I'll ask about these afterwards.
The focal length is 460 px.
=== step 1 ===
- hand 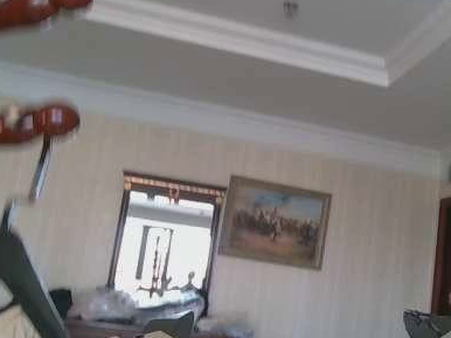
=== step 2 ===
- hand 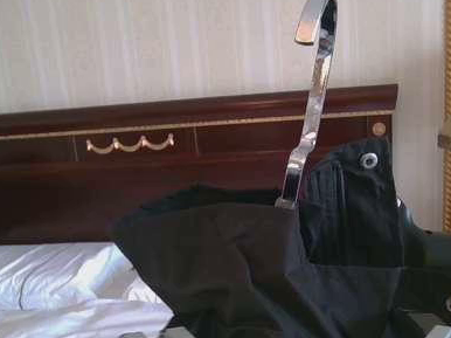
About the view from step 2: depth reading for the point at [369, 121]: 1.56 m
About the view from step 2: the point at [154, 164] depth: 1.79 m
